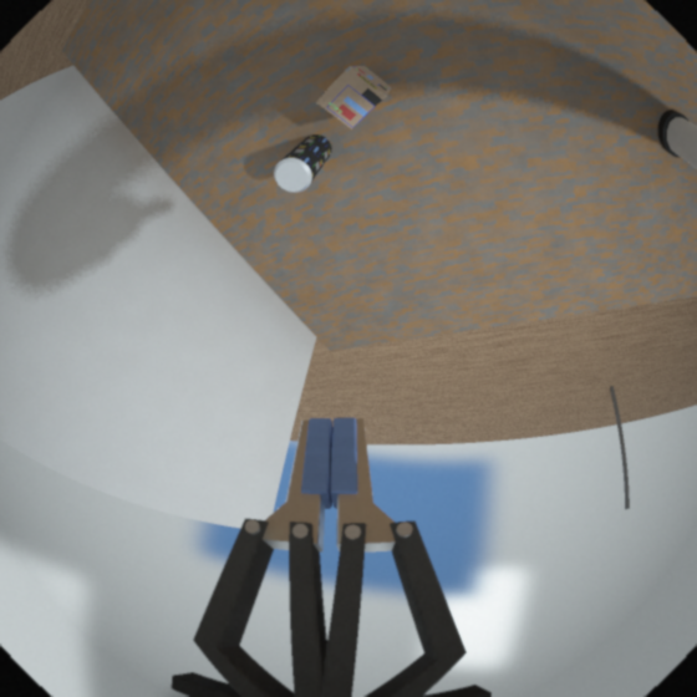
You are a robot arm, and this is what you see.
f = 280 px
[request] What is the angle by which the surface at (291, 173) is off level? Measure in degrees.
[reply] 0
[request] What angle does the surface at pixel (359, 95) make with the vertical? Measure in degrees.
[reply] 90
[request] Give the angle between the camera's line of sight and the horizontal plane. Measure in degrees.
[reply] 32
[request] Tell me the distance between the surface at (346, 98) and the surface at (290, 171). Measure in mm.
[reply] 121
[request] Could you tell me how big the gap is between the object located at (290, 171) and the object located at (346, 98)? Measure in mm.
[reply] 75
